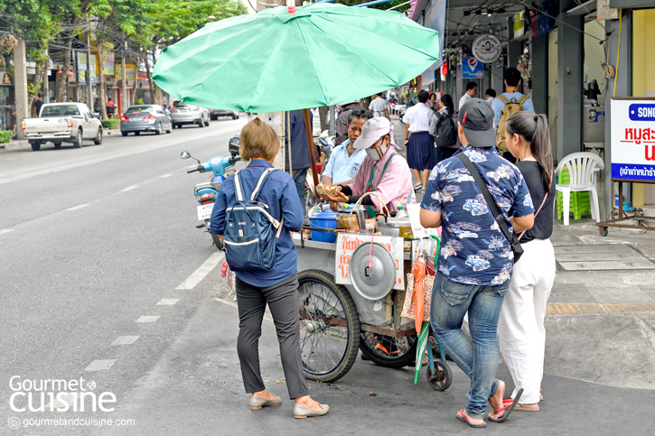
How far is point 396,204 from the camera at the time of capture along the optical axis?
216 inches

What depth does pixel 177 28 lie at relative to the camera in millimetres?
49656

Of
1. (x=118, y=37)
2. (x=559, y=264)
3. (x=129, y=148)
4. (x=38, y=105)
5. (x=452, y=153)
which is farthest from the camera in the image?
(x=118, y=37)

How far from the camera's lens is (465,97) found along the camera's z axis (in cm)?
1486

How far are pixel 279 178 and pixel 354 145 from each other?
4.04 feet

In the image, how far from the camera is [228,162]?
1010cm

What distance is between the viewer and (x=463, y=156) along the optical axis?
4.22 metres

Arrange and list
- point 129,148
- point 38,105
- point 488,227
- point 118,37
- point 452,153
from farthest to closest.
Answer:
point 118,37
point 38,105
point 129,148
point 452,153
point 488,227

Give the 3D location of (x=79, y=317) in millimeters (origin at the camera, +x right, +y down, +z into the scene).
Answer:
(-2205, 885, 6844)

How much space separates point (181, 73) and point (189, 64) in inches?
3.3

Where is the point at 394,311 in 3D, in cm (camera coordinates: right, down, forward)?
(44, 61, 501)

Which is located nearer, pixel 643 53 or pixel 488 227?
pixel 488 227

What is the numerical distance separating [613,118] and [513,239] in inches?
214

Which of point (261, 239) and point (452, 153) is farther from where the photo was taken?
point (452, 153)

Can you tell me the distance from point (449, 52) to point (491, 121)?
23.7m

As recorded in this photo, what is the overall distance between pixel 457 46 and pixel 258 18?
20.4 meters

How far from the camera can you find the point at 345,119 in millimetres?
11750

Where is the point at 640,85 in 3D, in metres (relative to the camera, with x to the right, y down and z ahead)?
(4.05, -1.72, 9.93)

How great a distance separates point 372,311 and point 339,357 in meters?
0.47

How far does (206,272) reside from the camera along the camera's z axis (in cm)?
862

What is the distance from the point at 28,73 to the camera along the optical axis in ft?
129

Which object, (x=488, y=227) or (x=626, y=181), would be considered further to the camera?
(x=626, y=181)

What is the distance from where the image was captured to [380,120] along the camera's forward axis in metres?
5.43
